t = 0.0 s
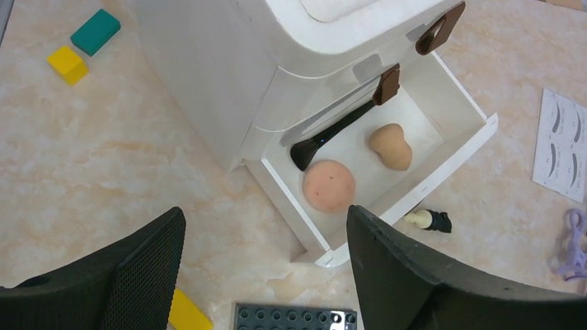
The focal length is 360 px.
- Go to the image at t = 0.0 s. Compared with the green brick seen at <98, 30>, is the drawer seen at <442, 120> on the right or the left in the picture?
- Right
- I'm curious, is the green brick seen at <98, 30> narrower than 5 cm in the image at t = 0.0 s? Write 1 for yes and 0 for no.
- 1
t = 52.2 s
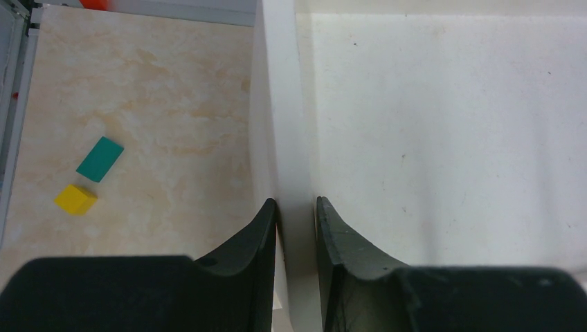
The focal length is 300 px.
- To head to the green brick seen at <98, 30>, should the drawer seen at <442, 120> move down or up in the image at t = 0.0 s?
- Up
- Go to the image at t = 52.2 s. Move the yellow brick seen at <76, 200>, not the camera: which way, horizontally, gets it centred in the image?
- Right
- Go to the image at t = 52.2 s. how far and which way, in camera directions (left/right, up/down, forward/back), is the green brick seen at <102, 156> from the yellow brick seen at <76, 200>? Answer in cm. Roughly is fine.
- 1 cm to the right, 5 cm up, 3 cm forward
